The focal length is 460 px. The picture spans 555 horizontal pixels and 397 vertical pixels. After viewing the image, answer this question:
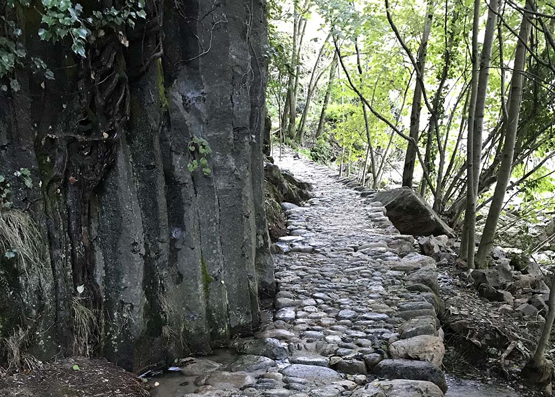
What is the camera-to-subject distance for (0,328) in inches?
117

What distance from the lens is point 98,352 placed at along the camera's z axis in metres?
3.39

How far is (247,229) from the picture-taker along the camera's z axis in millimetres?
4289

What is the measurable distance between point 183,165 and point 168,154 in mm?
150

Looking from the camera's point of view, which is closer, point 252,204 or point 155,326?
point 155,326

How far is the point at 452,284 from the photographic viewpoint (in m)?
6.50

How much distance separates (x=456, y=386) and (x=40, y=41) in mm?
4471

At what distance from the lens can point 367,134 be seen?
485 inches

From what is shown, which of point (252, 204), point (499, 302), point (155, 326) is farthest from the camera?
point (499, 302)

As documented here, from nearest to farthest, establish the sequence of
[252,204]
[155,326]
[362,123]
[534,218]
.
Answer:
[155,326], [252,204], [534,218], [362,123]

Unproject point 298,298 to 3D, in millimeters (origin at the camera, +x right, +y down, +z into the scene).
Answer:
(230, 1101, 5066)

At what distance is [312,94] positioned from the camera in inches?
836

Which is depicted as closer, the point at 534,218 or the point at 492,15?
the point at 492,15

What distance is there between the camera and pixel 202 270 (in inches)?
157

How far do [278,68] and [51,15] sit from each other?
186 inches

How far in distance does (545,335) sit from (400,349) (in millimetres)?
1382

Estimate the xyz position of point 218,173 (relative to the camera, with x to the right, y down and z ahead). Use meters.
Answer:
(-0.52, -0.22, 4.07)

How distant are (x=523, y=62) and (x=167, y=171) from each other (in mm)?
4857

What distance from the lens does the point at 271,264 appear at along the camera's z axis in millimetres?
5168

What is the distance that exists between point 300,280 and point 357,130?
9.57 meters

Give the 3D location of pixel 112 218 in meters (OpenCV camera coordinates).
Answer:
(-1.23, 0.15, 3.41)

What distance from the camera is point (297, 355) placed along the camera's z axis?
395 cm

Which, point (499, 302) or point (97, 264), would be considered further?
point (499, 302)
